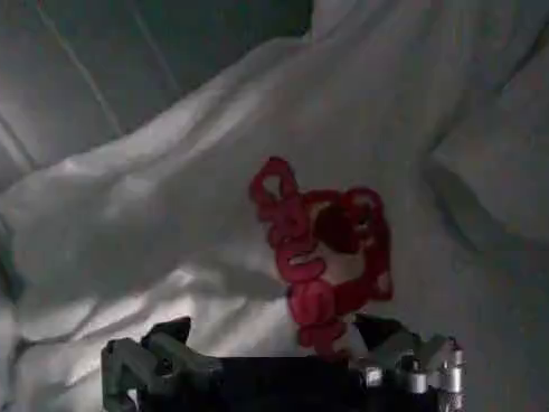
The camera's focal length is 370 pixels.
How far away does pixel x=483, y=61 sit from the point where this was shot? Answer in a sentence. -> Measured from the camera, pixel x=483, y=61 is 24.9 centimetres away.
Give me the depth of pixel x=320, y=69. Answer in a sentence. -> The range from the camera to pixel x=320, y=69 is 23.5 centimetres.
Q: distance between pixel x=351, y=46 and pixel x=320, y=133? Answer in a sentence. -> A straight line from pixel x=351, y=46 to pixel x=320, y=133 would be 5.9 centimetres long.
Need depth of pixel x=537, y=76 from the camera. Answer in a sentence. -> Seen from the camera, pixel x=537, y=76 lies at a depth of 25.0 centimetres.
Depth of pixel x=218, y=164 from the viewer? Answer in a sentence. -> In this image, the depth of pixel x=218, y=164 is roughly 23.1 centimetres.
